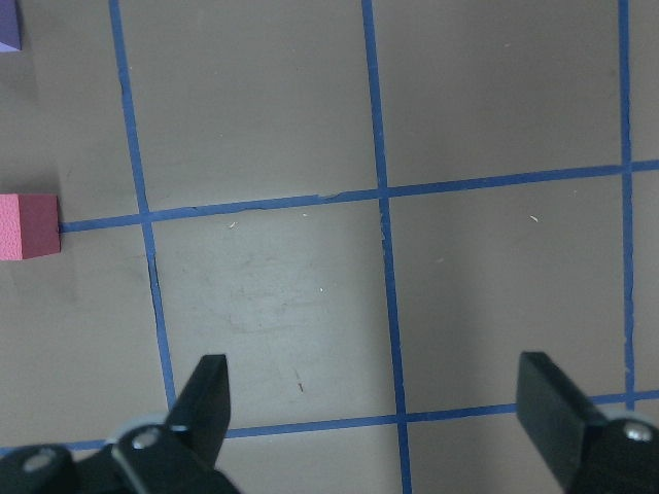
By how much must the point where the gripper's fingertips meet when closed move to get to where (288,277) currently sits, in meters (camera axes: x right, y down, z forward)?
(-0.061, -0.006, 0.330)

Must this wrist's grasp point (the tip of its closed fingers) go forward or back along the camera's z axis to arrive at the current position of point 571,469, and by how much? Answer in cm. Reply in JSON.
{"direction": "back", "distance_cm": 6.0}

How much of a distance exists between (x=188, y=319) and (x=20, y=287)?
0.177m

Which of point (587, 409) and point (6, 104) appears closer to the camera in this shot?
point (587, 409)

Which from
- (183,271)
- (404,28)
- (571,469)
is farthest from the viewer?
(183,271)

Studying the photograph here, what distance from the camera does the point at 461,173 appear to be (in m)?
0.473

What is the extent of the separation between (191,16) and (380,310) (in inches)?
13.38

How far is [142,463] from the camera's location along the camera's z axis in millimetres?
91

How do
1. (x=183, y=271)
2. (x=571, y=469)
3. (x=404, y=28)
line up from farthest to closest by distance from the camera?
(x=183, y=271) → (x=404, y=28) → (x=571, y=469)

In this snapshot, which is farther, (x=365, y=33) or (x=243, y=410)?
(x=243, y=410)

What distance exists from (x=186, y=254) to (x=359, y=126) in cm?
21.6

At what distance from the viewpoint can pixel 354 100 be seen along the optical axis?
465 millimetres

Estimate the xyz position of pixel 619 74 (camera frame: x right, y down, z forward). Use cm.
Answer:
(26.9, -16.4, 45.9)

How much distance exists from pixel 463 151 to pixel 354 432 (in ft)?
1.022

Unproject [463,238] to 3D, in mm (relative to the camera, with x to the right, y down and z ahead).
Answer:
(126, -7, 482)

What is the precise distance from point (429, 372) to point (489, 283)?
110mm

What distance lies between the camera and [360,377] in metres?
0.502

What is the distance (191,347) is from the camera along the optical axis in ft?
1.641

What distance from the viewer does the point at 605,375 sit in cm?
49.8

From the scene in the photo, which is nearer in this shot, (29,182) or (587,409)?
(587,409)

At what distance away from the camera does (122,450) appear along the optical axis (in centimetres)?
9.5

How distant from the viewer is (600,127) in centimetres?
46.6

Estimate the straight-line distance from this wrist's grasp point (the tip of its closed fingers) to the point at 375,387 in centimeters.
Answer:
36.3

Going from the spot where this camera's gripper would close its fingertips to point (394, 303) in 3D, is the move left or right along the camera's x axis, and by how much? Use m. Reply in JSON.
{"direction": "right", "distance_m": 0.047}

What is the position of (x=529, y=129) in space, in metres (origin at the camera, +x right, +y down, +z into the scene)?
(0.186, -0.113, 0.467)

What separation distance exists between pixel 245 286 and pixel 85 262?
6.46 inches

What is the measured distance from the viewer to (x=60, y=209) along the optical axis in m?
0.483
